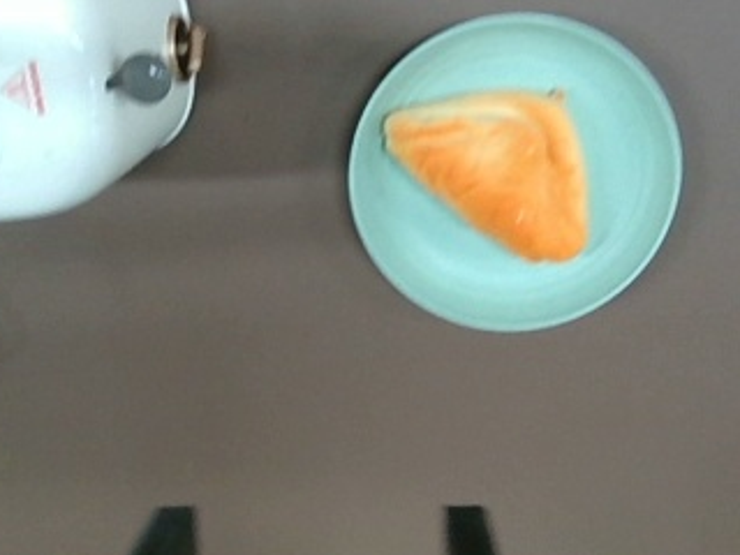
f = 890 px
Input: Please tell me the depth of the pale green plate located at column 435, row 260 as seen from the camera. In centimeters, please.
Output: 58.4 cm.
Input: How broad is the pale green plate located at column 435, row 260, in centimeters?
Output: 20.3 cm.
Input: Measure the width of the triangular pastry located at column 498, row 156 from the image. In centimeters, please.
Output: 10.3 cm.
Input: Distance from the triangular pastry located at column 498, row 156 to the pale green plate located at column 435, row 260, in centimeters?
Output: 9.9 cm.
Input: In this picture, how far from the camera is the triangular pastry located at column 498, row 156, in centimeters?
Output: 51.5 cm.
